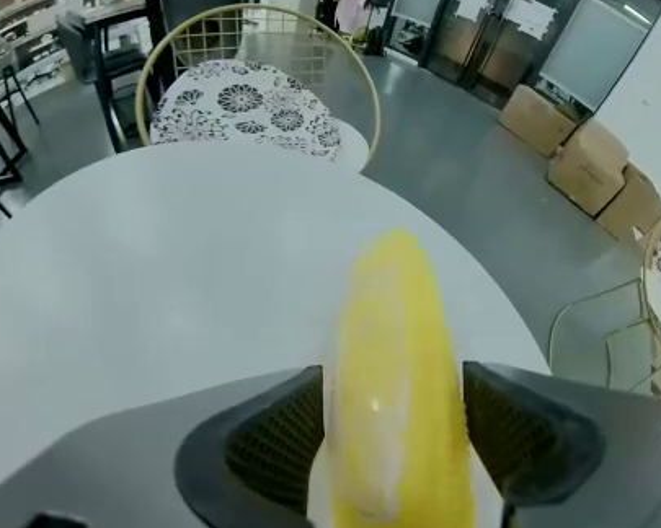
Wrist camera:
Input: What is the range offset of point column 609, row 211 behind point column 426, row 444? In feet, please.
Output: 4 ft.
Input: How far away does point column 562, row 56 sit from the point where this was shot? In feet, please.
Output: 5 ft.
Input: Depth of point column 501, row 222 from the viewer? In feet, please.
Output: 4 ft.
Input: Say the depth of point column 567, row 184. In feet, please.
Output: 5 ft.
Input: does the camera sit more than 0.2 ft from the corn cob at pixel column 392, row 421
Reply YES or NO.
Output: YES.
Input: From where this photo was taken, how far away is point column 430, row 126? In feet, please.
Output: 6 ft.
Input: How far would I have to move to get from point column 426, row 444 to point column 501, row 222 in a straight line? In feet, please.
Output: 5 ft.
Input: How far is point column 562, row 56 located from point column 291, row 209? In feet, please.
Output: 13 ft.
